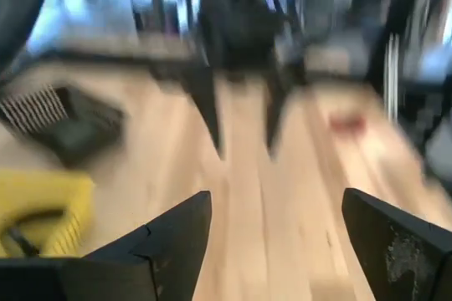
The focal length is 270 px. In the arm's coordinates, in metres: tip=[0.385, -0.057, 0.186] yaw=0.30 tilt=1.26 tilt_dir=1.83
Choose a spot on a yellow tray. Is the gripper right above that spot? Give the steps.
Yellow tray: pixel (25, 193)
Spot straight below the gripper: below the image
Gap right in the image ≈ -0.241 m
Gap up in the image ≈ 0.123 m
Image right, in the arm's axes = (cos(yaw), sin(yaw)) = (cos(0.30), sin(0.30)) = (0.955, 0.296)
Image up, in the arm's axes = (-sin(yaw), cos(yaw)) = (-0.296, 0.955)
Move = gap right × image right + gap up × image up = -0.241 × (0.955, 0.296) + 0.123 × (-0.296, 0.955) = (-0.267, 0.046) m
Target = tip + move = (0.385, -0.057) + (-0.267, 0.046) = (0.118, -0.011) m
Distance to move = √((-0.267)² + 0.046²) = 0.271 m
Lined up (within 0.02 m)? 0.271 ≥ 0.02, so no
